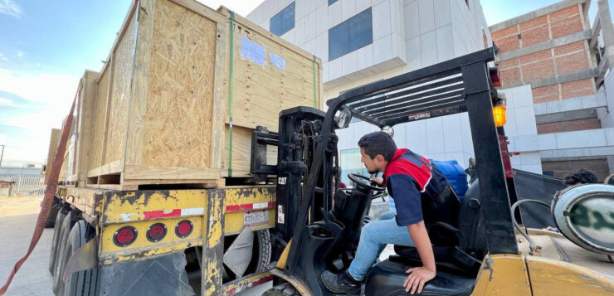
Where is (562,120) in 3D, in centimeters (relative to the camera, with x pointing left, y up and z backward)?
(-2298, 247, -2508)

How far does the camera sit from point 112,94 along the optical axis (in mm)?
3246

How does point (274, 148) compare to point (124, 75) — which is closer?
point (124, 75)

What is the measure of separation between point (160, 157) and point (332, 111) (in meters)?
1.57

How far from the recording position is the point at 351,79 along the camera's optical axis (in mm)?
13781

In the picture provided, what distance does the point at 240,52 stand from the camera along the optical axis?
129 inches

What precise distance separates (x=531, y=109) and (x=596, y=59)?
18.7 metres

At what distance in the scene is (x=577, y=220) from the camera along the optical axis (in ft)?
5.13

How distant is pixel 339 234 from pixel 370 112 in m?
1.27

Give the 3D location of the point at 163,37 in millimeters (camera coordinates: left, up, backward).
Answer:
(1339, 1032, -2605)

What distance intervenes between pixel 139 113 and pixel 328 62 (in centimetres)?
1295

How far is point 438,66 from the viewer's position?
5.94 ft

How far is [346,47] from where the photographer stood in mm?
13758

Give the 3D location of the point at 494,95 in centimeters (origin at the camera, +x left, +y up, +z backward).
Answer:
(-127, 35, -189)

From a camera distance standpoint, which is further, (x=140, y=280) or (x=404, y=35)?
(x=404, y=35)

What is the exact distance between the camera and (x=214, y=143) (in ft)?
9.24

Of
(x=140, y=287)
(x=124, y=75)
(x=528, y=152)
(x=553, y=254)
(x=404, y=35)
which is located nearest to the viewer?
(x=553, y=254)

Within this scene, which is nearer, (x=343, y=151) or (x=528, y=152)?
(x=343, y=151)

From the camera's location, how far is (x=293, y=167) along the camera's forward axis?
307 centimetres

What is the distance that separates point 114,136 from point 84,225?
984mm

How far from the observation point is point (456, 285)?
1.72 meters

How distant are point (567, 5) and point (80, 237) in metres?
41.3

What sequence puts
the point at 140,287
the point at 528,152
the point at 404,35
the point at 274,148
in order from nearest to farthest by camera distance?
the point at 140,287, the point at 274,148, the point at 404,35, the point at 528,152
